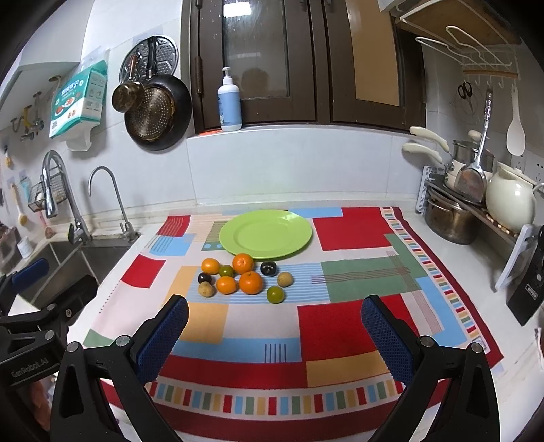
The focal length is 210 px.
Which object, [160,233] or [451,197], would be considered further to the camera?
[160,233]

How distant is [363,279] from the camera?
14.35 inches

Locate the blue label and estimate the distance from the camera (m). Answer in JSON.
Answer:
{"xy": [229, 108], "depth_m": 0.475}

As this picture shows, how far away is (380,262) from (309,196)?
11.19 inches

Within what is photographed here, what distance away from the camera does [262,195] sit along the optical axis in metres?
0.600

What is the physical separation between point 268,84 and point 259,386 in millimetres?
693

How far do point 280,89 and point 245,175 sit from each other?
285 millimetres

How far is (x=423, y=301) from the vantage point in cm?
29.5

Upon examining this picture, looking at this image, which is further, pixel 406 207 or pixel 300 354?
pixel 406 207

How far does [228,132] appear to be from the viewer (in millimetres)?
506

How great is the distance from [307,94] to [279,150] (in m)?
0.199

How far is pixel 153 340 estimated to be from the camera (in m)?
0.068

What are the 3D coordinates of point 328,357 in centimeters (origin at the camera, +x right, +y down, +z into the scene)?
(7.2, 16.6, 24.0)

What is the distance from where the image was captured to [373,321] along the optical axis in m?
0.093

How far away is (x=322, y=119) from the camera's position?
541 millimetres

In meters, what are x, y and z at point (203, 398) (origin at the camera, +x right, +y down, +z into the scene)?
(-0.089, 0.205, 0.190)

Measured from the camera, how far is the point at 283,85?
50.5cm
